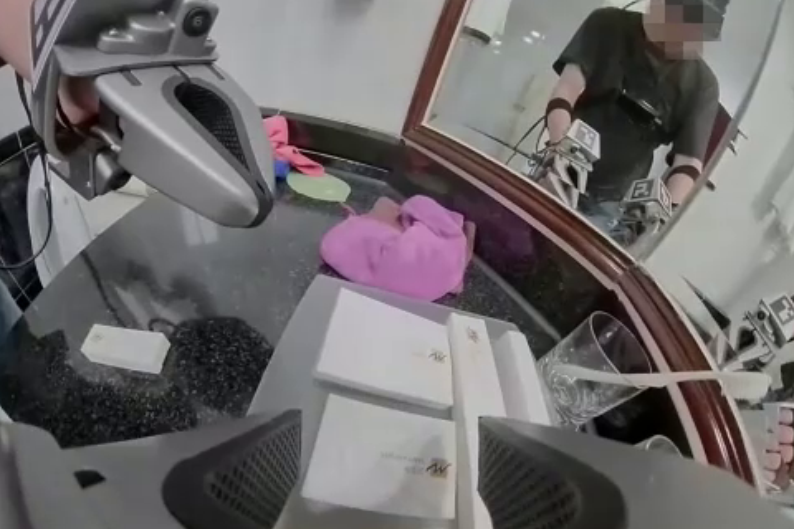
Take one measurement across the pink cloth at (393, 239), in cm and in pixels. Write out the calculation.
Actual span ≈ 15.8 cm
Edges: (339, 224), (468, 261)
Span in the image = √((468 - 339)² + (261 - 224)²) = 134 px
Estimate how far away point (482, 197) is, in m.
0.319
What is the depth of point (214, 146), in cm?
9.2
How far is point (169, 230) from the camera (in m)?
0.237
